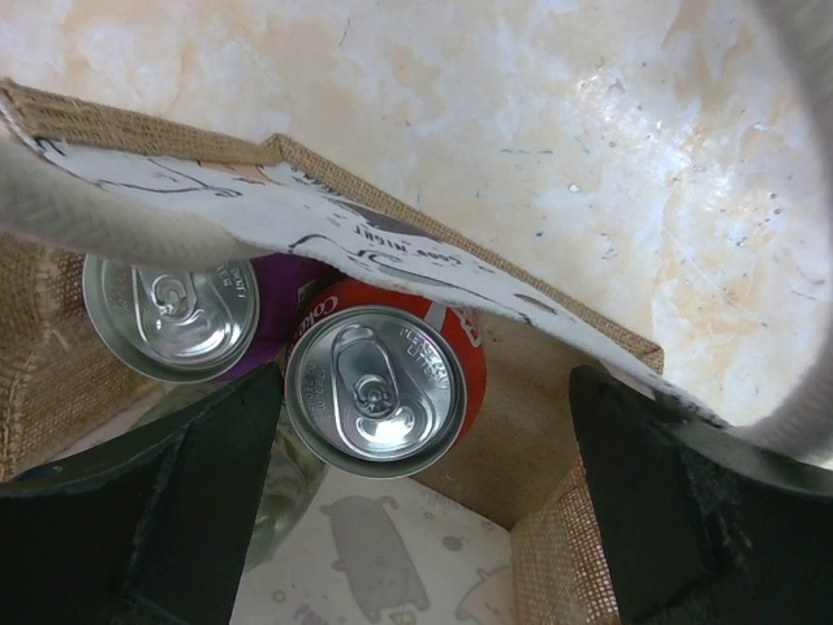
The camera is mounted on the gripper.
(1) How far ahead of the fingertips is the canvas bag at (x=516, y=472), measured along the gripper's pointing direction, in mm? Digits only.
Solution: 29
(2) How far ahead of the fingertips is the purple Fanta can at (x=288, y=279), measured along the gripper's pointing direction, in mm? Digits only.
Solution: 26
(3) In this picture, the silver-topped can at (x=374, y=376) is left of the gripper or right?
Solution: left
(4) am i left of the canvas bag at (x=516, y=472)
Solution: Yes.
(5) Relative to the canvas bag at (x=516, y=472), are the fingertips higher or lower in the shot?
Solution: Higher.
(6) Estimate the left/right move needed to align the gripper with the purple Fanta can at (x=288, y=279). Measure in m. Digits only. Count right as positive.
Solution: -0.042
